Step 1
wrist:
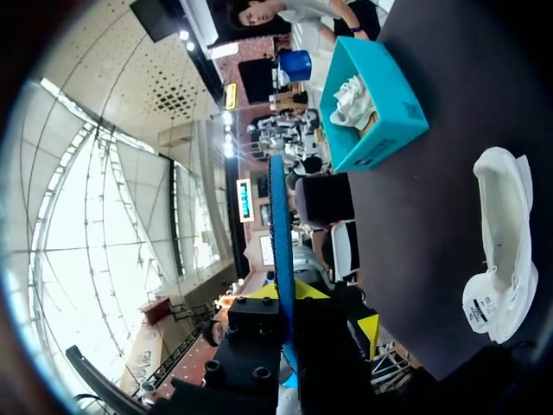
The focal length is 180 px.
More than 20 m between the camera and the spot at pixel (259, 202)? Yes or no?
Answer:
no
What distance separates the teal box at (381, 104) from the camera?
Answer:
0.27 m
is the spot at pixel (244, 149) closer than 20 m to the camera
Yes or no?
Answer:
yes
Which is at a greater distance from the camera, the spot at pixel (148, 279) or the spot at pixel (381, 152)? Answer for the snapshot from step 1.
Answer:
the spot at pixel (148, 279)
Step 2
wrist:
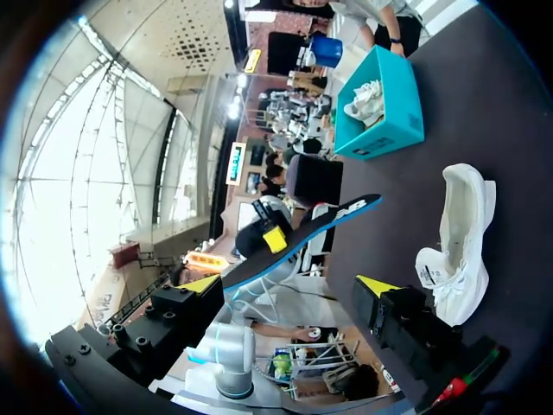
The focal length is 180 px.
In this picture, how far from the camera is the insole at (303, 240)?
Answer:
0.22 m
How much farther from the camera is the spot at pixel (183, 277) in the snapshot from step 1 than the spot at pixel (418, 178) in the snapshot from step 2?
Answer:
4.82 m
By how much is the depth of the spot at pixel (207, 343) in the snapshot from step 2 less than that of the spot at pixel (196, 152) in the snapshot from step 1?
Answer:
5.70 m
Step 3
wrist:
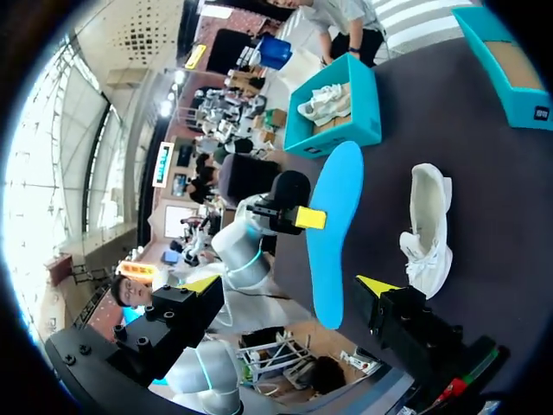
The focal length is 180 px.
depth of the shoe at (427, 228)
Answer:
0.31 m
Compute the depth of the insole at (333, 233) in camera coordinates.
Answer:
0.21 m
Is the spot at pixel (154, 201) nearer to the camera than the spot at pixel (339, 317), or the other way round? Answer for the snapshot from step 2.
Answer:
the spot at pixel (339, 317)
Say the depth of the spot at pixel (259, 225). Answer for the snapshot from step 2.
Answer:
0.34 m
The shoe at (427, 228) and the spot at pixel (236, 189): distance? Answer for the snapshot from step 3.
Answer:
1.62 m
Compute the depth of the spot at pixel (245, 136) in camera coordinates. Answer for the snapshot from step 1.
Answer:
6.55 m
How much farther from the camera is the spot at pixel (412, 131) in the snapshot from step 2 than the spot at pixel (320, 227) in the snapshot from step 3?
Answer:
0.13 m
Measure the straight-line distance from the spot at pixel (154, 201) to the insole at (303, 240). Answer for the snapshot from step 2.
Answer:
6.51 m
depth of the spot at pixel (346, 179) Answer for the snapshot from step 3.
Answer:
0.21 m
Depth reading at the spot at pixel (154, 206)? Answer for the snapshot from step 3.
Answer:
5.72 m
